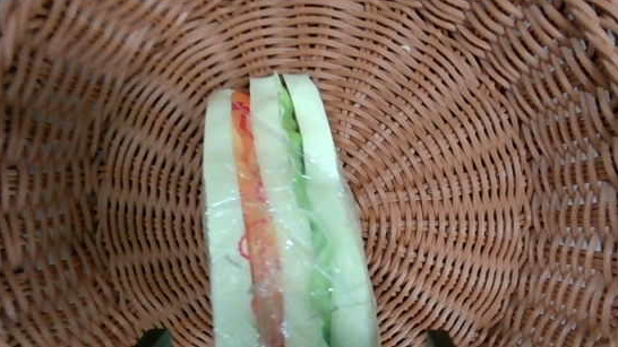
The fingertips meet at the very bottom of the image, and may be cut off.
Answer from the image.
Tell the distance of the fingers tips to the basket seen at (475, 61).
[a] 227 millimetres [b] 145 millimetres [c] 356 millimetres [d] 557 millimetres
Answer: [b]
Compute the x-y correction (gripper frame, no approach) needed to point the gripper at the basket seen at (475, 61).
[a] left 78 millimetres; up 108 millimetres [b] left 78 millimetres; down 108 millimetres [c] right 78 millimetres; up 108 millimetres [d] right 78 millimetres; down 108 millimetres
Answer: [c]
